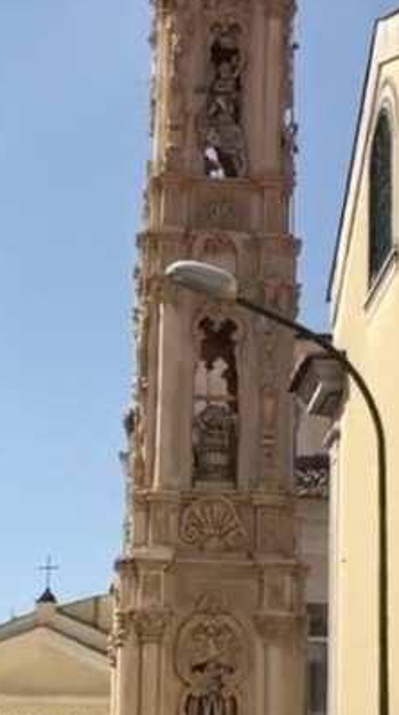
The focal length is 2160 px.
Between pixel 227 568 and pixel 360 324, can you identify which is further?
pixel 227 568

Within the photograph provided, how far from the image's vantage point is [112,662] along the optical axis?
124ft

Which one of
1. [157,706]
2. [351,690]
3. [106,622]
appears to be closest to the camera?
[351,690]

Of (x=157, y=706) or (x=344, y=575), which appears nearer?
(x=344, y=575)

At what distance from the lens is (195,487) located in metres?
36.6

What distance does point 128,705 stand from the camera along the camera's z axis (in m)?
35.1

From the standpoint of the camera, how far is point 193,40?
38.9 m

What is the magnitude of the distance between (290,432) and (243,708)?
15.7ft

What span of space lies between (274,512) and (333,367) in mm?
14655

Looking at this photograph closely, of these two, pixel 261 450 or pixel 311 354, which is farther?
pixel 261 450

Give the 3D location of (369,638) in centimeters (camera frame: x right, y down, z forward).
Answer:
(159, 263, 2017)

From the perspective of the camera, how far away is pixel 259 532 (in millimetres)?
36344

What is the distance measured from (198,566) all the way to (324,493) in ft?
11.2

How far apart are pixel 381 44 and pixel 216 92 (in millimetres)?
18944

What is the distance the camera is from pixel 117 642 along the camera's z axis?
3574 cm

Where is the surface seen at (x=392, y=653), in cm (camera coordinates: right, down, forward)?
(169, 259, 1890)

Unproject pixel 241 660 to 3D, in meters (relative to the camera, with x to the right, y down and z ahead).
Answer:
(0.70, 5.01, 35.67)

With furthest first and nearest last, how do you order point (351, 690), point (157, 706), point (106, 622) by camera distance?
point (106, 622), point (157, 706), point (351, 690)

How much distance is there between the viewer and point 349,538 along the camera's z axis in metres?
21.6

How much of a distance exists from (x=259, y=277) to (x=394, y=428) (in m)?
18.1

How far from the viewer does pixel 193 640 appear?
117 feet

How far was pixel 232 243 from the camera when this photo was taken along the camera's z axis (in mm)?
37719

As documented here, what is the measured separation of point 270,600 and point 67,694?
354 inches
